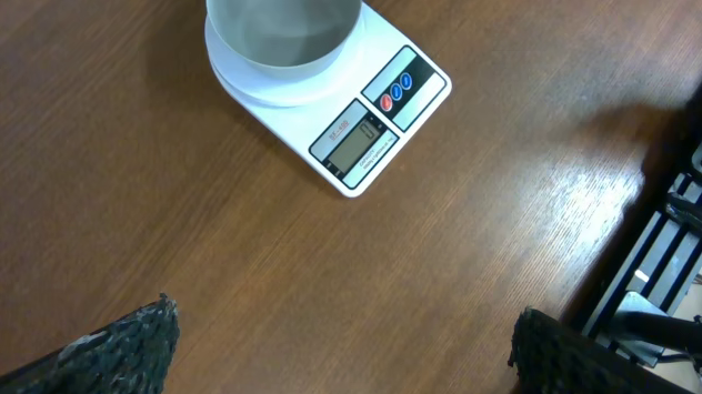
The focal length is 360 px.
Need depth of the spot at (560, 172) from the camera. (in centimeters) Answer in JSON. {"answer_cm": 35.5}
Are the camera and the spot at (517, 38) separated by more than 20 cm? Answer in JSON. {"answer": true}
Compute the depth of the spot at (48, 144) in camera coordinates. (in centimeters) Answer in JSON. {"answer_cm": 33.8}
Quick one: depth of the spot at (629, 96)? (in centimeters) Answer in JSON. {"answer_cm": 37.2}
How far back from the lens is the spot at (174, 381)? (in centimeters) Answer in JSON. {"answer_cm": 30.9}
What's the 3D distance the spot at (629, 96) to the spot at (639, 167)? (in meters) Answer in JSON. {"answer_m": 0.076}
